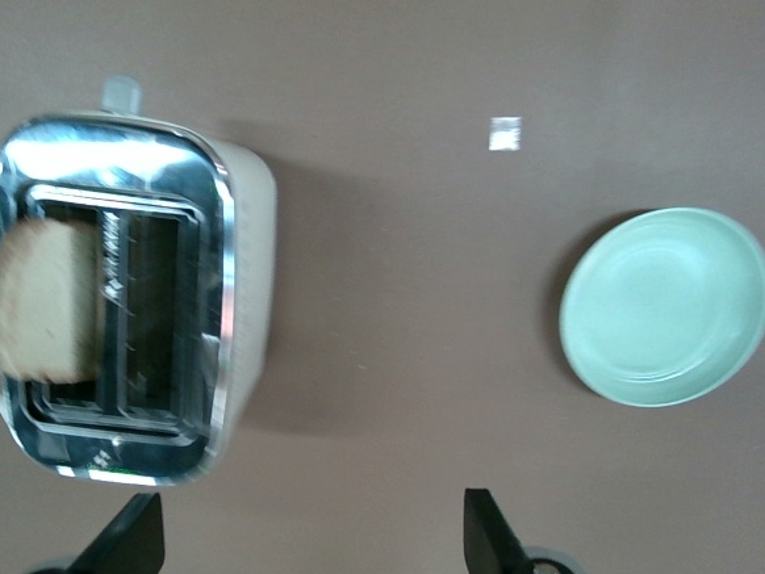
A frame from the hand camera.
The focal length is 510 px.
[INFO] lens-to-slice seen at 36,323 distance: 29.7cm
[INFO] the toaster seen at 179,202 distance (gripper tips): 21.3cm
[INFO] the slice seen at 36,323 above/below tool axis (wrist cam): up by 4.3cm
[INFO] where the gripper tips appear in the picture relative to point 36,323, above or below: below
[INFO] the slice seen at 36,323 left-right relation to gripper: left
